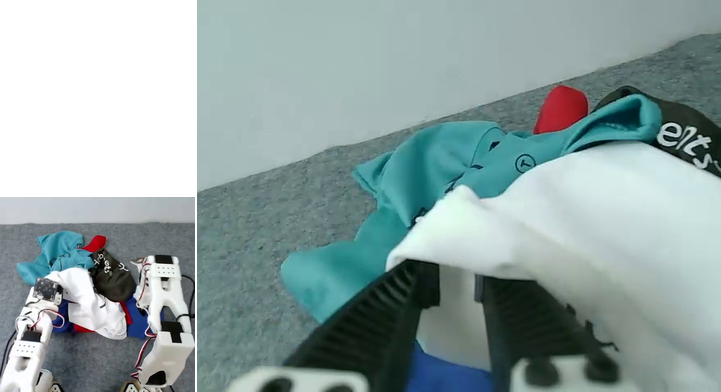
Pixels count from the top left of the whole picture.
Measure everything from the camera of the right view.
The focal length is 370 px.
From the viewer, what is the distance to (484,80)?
14.94 inches

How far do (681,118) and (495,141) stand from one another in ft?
0.436

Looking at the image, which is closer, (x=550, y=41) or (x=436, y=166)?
(x=436, y=166)

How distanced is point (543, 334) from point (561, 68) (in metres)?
0.360

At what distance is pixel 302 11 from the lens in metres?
0.305

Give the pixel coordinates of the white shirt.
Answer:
(590, 222)

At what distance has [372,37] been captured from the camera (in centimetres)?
32.9

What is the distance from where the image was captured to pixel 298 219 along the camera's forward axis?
32.7 cm

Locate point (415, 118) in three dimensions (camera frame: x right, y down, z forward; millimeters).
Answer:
(-45, -83, 391)

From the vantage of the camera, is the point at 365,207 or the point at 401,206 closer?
the point at 401,206

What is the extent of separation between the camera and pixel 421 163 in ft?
0.951

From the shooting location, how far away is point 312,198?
341 mm

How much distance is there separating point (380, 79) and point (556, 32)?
0.177 metres

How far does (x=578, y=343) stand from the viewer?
82 millimetres

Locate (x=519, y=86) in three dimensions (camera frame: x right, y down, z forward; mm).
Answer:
(66, -118, 394)

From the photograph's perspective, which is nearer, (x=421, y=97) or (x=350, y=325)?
(x=350, y=325)

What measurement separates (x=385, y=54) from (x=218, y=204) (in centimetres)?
23.0

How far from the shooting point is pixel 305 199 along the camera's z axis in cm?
34.3

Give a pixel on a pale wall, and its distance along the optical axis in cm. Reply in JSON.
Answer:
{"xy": [403, 57], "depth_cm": 34.7}
